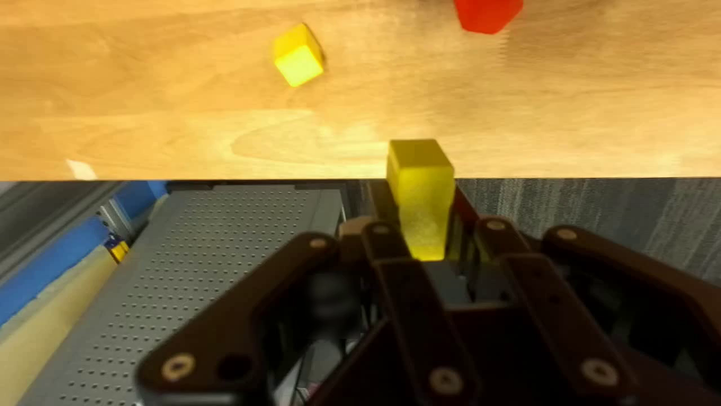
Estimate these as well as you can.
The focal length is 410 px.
* **the small yellow block at (296, 48)_width (inches):** 1.3
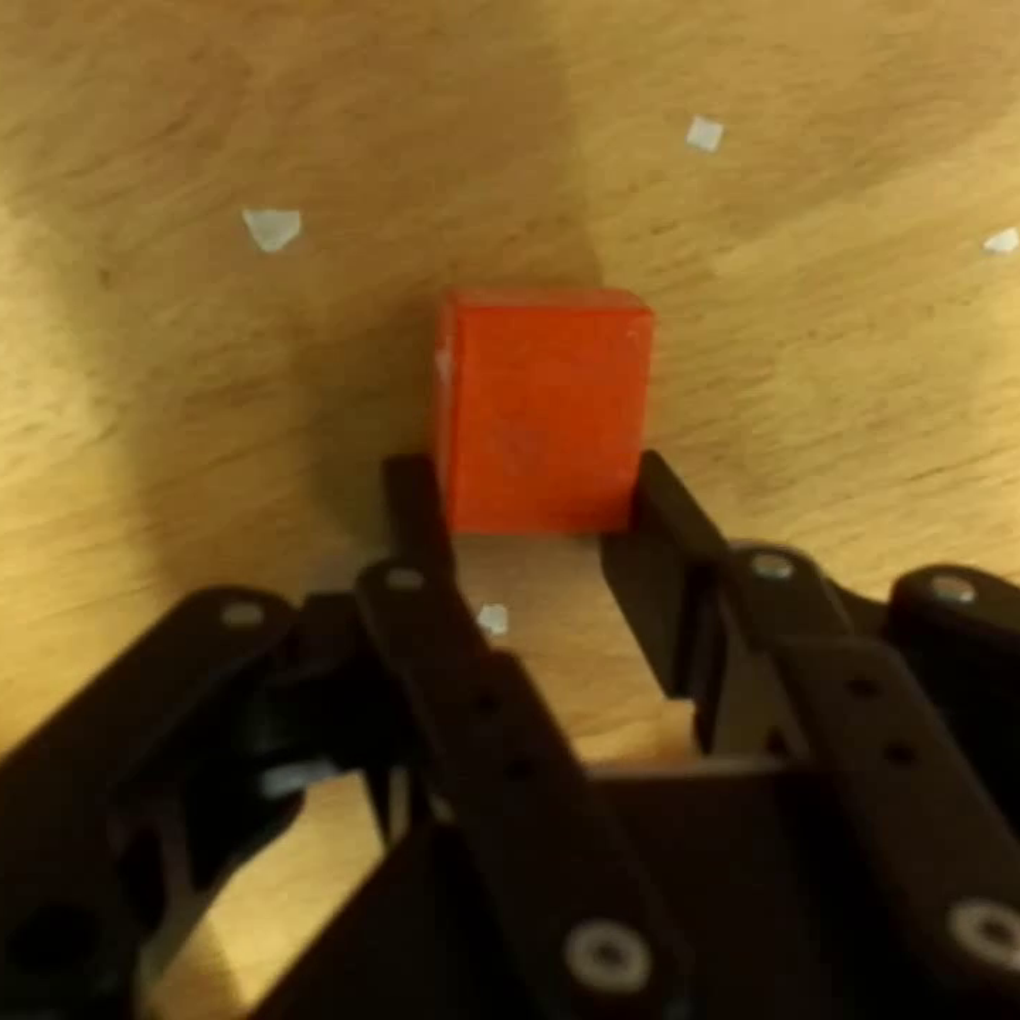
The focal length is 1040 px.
* **the small red block_width (inches):** 1.1
